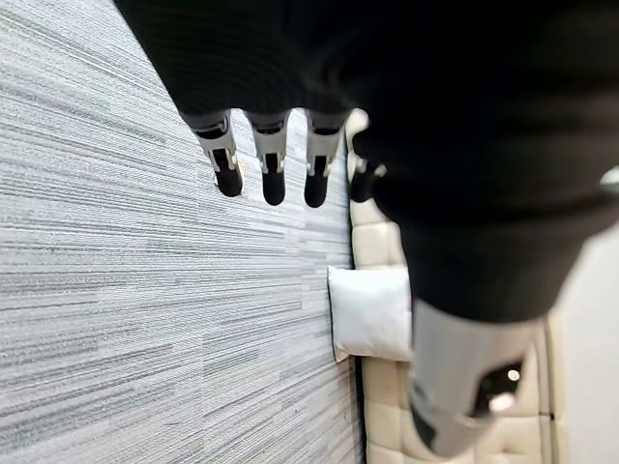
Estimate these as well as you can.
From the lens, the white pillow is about 1225 millimeters away.
